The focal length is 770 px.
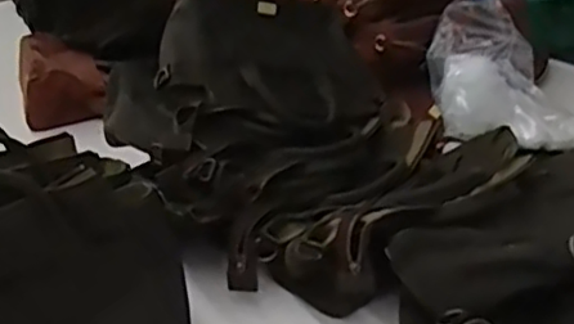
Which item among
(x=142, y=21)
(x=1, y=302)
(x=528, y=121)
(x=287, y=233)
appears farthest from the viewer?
(x=142, y=21)

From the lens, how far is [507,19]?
1213 mm

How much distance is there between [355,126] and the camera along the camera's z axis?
973 millimetres

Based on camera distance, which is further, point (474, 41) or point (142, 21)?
point (142, 21)

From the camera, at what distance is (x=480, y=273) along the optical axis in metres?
0.65

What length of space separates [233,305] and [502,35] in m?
0.64

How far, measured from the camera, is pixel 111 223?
74.1cm

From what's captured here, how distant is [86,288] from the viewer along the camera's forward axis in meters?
0.74

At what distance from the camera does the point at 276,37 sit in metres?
1.05

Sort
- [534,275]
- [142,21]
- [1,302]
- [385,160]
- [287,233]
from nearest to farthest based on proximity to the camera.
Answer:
1. [534,275]
2. [1,302]
3. [287,233]
4. [385,160]
5. [142,21]

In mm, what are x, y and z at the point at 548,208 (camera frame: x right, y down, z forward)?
(247, 45, 744)

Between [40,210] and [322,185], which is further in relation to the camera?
[322,185]

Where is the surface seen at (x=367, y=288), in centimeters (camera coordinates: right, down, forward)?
(7.7, 12.3, 74.6)

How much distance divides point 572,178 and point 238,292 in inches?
14.74

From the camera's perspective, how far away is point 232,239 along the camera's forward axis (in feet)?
2.77

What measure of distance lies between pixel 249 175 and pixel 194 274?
0.13 metres

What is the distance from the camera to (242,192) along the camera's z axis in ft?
2.81

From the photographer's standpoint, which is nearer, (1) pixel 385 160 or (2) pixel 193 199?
(2) pixel 193 199

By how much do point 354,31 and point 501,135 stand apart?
1.400 feet

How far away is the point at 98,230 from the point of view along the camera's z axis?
73.8 centimetres

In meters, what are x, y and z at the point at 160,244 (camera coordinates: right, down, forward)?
(-0.128, 0.083, 0.764)

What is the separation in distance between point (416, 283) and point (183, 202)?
0.29 meters

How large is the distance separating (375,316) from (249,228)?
16.6 centimetres
